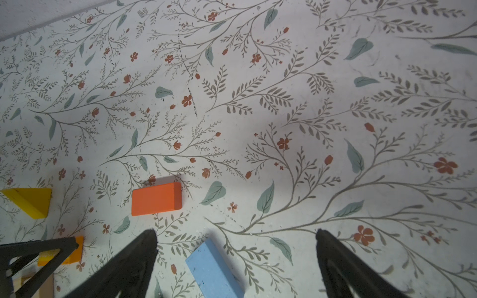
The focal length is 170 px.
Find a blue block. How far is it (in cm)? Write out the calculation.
Pixel: (211, 271)
Opposite edges: (197, 283), (229, 266)
Apparent size = √((229 − 197)² + (283 − 266)²) = 36 px
Real size ≈ 3.4 cm
Depth = focal length × real size ÷ apparent size = 170 × 3.4 ÷ 36 = 16.1 cm
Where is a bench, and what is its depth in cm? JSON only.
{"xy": [335, 123], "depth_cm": 17.8}
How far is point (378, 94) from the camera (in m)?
0.173
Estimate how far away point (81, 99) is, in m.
0.295
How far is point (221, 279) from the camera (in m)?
0.160
